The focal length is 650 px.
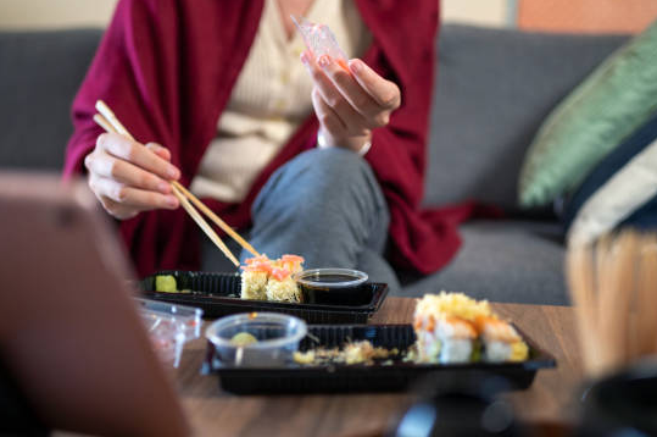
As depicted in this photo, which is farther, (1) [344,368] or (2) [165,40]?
(2) [165,40]

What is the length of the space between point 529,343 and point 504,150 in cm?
120

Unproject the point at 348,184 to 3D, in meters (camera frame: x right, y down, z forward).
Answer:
(0.03, -0.06, 1.07)

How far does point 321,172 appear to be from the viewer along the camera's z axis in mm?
1075

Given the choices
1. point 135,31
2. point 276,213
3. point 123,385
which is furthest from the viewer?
point 135,31

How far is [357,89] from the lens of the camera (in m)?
0.94

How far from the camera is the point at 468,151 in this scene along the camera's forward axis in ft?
5.76

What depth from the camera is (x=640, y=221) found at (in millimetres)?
1292

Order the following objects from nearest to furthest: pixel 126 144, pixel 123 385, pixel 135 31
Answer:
pixel 123 385, pixel 126 144, pixel 135 31

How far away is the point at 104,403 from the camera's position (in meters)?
0.44

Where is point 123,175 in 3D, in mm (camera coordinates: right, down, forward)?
(-279, -59, 882)

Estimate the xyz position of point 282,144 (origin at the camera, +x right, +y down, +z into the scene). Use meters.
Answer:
(-0.10, -0.16, 1.42)

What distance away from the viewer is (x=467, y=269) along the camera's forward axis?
1.30 m

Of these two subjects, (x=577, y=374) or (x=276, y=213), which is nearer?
(x=577, y=374)

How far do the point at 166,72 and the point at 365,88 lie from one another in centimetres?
55

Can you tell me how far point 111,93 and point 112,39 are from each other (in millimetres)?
149

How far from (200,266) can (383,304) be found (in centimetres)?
58

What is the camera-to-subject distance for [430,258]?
4.28ft

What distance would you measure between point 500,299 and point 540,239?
28cm

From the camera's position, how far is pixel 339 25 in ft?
4.75

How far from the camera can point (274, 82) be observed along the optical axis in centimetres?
140

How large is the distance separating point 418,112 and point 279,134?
0.33m
